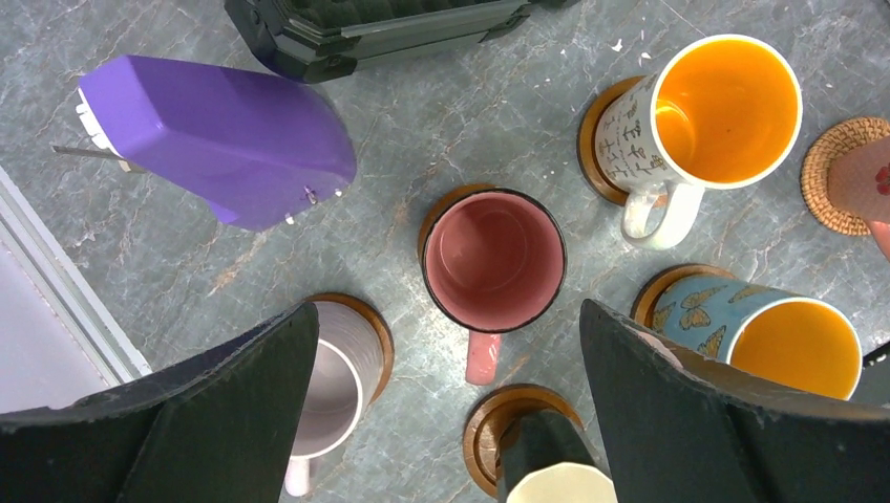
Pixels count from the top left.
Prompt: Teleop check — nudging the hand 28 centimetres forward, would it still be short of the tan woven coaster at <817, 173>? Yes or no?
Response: no

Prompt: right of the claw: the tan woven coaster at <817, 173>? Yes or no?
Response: yes

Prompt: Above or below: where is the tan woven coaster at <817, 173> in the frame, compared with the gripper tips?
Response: above

